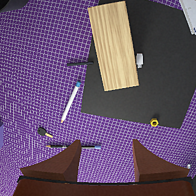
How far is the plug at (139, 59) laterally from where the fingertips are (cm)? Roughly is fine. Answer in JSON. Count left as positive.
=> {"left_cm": -5}
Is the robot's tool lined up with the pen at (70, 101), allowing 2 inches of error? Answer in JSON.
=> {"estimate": false}
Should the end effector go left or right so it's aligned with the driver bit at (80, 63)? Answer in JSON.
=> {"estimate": "left"}
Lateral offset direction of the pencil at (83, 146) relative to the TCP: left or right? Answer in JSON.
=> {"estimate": "left"}
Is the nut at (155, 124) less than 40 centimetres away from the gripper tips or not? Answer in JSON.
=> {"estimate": true}
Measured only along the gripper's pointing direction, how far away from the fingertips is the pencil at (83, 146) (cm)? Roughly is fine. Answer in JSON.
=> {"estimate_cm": 21}
